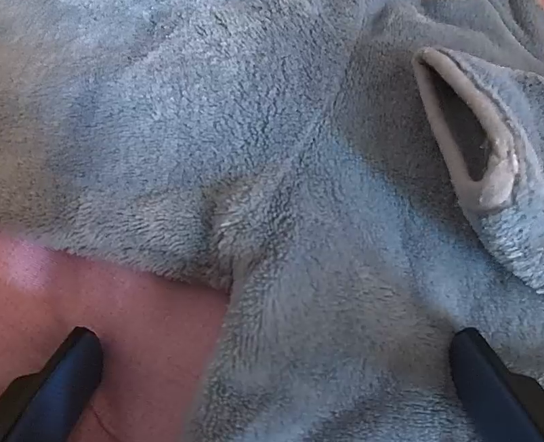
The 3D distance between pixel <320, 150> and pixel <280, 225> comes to 3 centimetres.
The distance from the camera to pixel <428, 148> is 13 centimetres.
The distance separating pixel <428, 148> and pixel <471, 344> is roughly 6 centimetres.
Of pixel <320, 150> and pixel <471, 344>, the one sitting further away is pixel <320, 150>.
